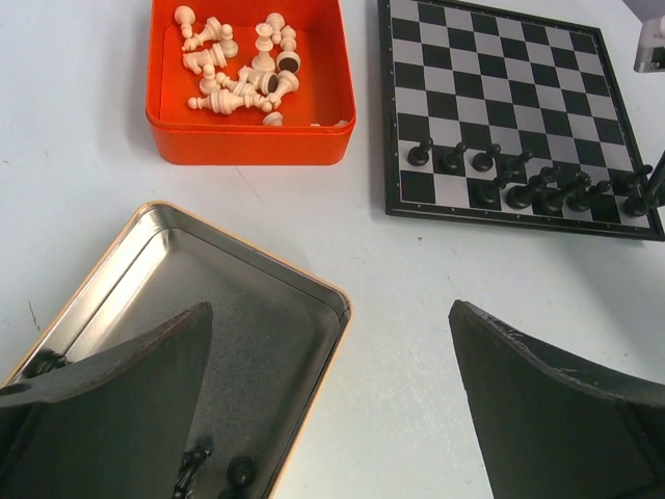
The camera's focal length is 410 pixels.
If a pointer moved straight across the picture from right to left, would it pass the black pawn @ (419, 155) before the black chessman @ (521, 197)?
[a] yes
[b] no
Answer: b
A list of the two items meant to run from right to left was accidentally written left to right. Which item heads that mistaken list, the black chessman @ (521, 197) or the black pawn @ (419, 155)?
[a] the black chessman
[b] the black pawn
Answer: b
